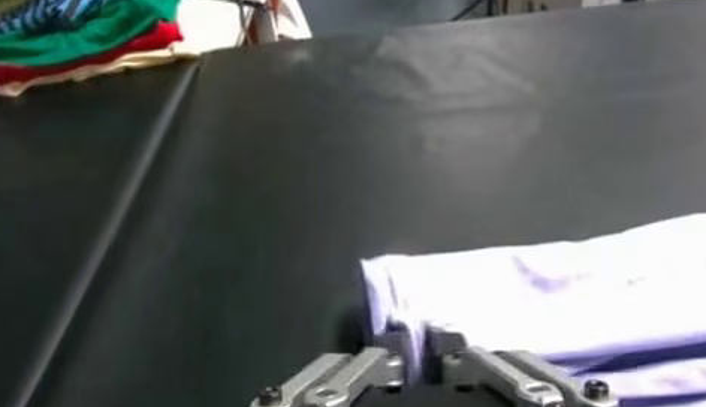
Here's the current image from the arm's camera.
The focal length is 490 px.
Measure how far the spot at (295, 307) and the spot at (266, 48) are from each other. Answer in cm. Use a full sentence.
distance from the spot at (295, 307) to the spot at (266, 48) is roughly 40.1 cm
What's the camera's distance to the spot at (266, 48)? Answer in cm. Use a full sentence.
The range from the camera to the spot at (266, 48) is 60.8 cm.
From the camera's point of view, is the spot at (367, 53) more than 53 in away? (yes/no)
no
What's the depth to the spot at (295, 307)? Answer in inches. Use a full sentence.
The spot at (295, 307) sits 11.8 in from the camera.
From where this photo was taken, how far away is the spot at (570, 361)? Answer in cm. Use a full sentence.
The spot at (570, 361) appears at a camera distance of 23.7 cm.
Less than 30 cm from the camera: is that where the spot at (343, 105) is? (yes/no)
no
